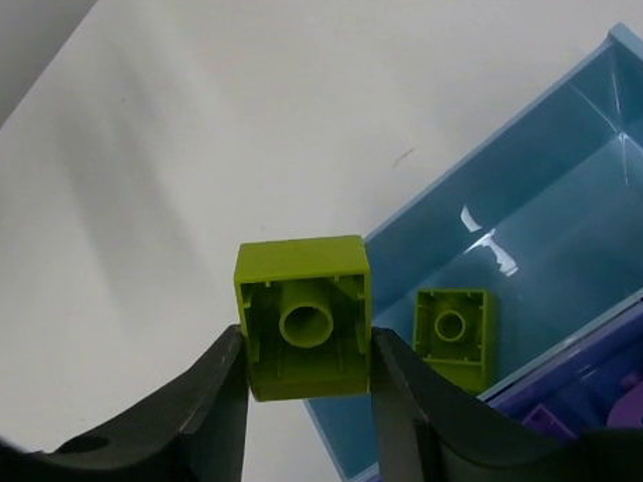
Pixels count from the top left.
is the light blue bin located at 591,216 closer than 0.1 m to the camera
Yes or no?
no
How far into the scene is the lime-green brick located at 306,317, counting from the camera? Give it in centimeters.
approximately 13.8 cm
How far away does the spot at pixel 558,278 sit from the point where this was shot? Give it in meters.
approximately 0.237 m
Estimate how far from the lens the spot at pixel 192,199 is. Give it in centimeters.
approximately 36.9 cm
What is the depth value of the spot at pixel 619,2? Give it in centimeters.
approximately 25.3 cm
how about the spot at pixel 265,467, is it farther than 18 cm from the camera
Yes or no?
yes
